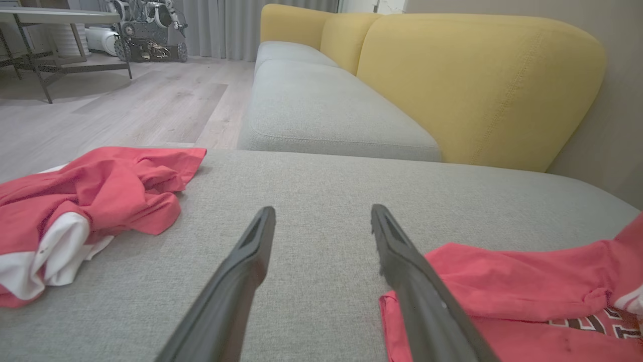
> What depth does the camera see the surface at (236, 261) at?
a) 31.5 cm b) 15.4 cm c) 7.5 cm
c
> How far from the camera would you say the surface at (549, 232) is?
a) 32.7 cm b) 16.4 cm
a
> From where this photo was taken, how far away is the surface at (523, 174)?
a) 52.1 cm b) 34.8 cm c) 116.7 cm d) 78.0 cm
a
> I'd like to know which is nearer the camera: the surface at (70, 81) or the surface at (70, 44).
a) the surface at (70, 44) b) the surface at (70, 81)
b
